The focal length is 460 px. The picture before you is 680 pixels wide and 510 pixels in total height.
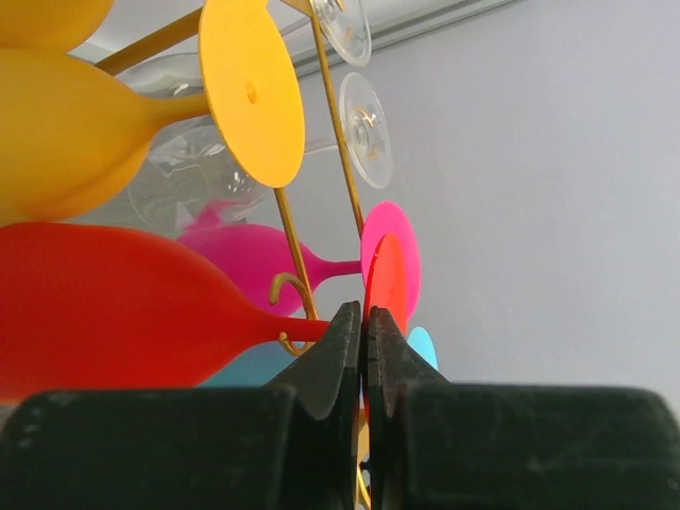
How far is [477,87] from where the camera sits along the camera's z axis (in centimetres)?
65.6

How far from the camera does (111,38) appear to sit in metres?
0.556

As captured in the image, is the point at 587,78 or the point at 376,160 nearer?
the point at 376,160

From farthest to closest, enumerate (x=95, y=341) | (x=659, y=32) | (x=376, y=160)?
(x=659, y=32) > (x=376, y=160) > (x=95, y=341)

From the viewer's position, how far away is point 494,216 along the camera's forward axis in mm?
668

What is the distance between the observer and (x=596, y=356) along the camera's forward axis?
2.101 feet

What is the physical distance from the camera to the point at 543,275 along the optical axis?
653mm

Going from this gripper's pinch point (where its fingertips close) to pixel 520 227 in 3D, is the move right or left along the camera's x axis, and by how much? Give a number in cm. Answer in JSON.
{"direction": "right", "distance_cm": 25.8}

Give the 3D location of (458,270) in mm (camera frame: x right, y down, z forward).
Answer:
(183, 24, 696)

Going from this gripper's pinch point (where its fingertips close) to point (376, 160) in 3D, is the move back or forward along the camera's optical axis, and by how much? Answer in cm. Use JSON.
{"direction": "forward", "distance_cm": 13.3}

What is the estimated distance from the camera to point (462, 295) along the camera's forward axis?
2.289ft

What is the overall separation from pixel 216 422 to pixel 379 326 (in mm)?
87

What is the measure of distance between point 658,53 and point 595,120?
110mm

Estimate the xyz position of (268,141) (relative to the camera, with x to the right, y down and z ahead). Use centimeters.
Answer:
(-2.6, -4.2, 17.3)

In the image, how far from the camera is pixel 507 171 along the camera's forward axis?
654 mm

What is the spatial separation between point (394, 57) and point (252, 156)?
60.2cm

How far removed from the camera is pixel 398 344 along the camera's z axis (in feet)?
0.342

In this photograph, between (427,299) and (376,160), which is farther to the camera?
(427,299)

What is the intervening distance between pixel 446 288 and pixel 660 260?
29.7cm

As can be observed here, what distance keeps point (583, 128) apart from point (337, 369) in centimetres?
65.4

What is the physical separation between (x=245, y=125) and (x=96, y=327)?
0.281 feet

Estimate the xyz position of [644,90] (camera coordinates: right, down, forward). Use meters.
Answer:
(0.406, -0.219, 0.583)

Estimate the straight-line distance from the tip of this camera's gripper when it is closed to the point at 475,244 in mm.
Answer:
570

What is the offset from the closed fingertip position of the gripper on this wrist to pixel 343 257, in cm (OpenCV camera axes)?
(0.1, -1.4, 60.7)

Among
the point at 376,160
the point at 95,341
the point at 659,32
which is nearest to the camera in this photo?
the point at 95,341

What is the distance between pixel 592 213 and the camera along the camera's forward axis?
622mm

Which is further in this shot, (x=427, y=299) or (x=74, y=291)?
(x=427, y=299)
